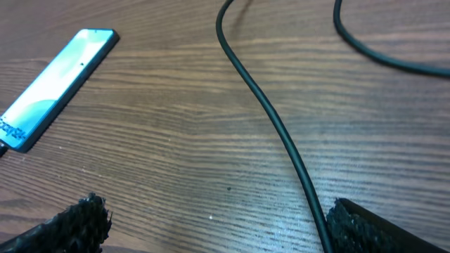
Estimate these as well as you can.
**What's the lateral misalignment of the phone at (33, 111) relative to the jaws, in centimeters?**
left: 19.3cm

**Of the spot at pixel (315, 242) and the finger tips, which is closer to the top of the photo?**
the finger tips

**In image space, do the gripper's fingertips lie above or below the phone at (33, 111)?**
below

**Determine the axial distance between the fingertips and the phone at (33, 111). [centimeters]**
14.1cm

